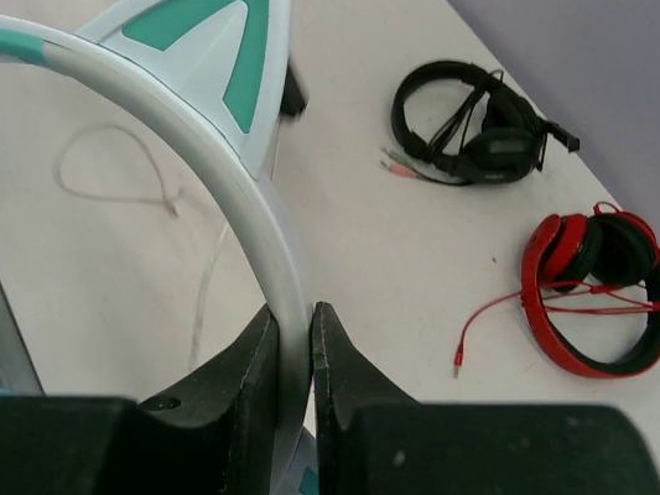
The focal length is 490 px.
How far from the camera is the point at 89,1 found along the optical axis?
2.050ft

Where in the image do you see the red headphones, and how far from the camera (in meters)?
(598, 288), 0.572 meters

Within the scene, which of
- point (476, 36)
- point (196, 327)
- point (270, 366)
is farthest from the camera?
point (476, 36)

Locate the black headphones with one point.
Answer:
(481,124)

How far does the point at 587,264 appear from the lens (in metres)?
0.501

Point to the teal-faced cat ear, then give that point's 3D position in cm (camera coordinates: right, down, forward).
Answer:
(216, 30), at (-2.7, -5.0, 11.3)

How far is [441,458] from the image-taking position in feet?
0.105

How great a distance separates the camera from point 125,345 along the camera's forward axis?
17.89 inches

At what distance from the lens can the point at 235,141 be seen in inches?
4.50

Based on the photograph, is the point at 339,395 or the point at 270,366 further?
the point at 270,366

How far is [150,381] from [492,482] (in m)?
0.464

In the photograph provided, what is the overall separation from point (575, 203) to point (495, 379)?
0.897 feet

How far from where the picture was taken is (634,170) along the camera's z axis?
62.1cm

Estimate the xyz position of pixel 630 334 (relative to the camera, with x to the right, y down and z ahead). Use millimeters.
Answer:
(350, 102, 565)

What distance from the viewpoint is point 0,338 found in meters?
0.436

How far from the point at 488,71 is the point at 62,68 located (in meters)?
0.700

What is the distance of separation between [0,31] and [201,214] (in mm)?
425

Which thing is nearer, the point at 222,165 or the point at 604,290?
the point at 222,165

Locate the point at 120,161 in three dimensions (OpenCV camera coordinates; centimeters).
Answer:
(-23.3, -9.6, 53.6)

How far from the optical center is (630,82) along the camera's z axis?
1.914 feet

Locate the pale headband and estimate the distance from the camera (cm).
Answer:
(177,135), 11.0 cm
